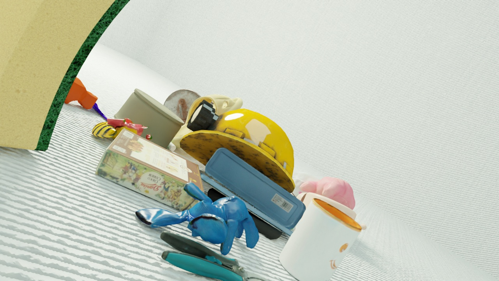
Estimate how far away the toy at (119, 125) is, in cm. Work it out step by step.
Edge pixels: (93, 128), (147, 128)
Real size ≈ 9.8 cm
Size in pixels = 147 - 93 = 54 px
Focal length ≈ 360 px
Depth = focal length × real size / size in pixels = 360 × 9.8 / 54 = 65.3 cm
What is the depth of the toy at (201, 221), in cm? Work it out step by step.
Edge pixels: (147, 208), (251, 247)
Real size ≈ 14.1 cm
Size in pixels = √((251 - 147)² + (247 - 208)²) = 111 px
Depth = focal length × real size / size in pixels = 360 × 14.1 / 111 = 45.7 cm
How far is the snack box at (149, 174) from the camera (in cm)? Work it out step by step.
Edge pixels: (109, 145), (203, 190)
Real size ≈ 16.1 cm
Size in pixels = √((203 - 109)² + (190 - 145)²) = 104 px
Depth = focal length × real size / size in pixels = 360 × 16.1 / 104 = 55.7 cm
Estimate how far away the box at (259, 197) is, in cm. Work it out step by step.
Edge pixels: (208, 160), (298, 221)
Real size ≈ 19.4 cm
Size in pixels = √((298 - 208)² + (221 - 160)²) = 109 px
Depth = focal length × real size / size in pixels = 360 × 19.4 / 109 = 64.1 cm
